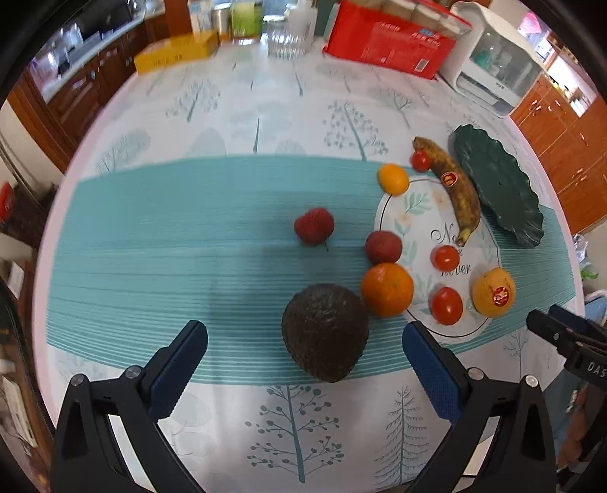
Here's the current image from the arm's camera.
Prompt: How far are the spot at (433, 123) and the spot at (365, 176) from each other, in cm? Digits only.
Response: 22.4

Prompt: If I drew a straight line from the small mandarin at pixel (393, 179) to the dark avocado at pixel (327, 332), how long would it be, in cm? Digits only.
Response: 17.1

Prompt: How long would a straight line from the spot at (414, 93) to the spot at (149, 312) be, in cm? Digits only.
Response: 54.9

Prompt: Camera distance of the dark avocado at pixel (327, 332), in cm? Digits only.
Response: 13.5

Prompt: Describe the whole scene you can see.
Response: I'm looking down at a table covered with a white, tree-patterned cloth that has a wide teal area in the middle. Various fruits, including a banana with brown patches and some orange citrus, sit on and around a white plate, with a dark green leaf-shaped dish nearby. A red package, a white appliance and some containers stand at the far end, with wooden cabinets in the background.

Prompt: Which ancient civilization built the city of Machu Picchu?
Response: The Inca

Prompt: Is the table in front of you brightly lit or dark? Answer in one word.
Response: Bright

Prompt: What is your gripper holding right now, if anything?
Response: My gripper is open and isn't holding anything.

